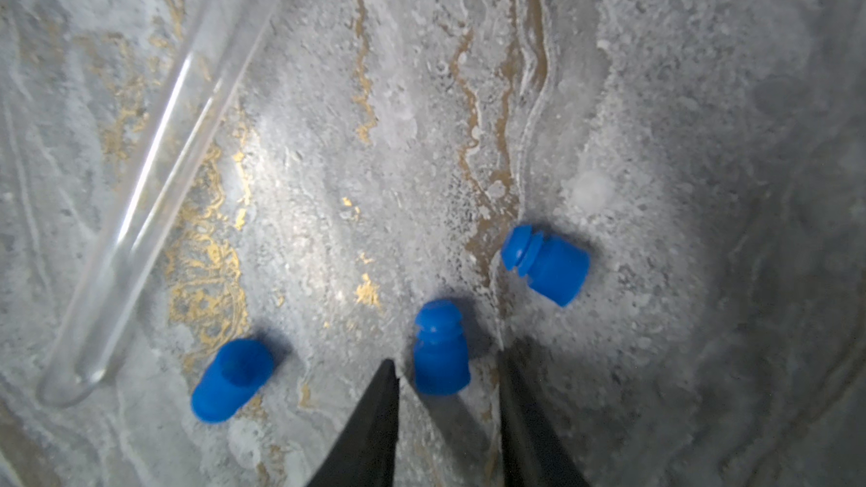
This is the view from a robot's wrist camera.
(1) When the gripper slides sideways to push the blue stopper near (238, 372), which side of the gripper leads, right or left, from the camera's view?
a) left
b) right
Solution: a
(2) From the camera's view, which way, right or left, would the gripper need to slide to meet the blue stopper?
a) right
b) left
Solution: b
